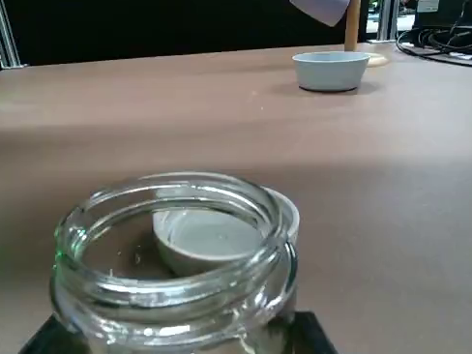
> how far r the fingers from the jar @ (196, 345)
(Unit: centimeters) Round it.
About 4 centimeters.
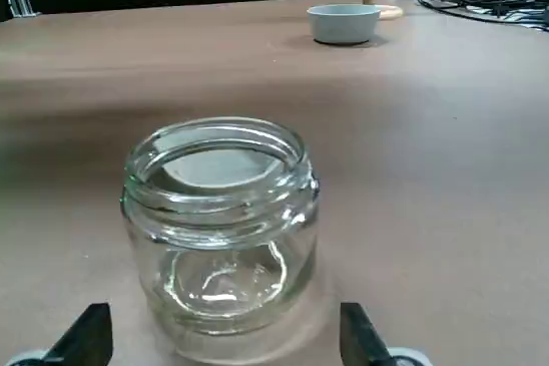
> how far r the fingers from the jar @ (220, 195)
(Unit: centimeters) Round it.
About 5 centimeters.
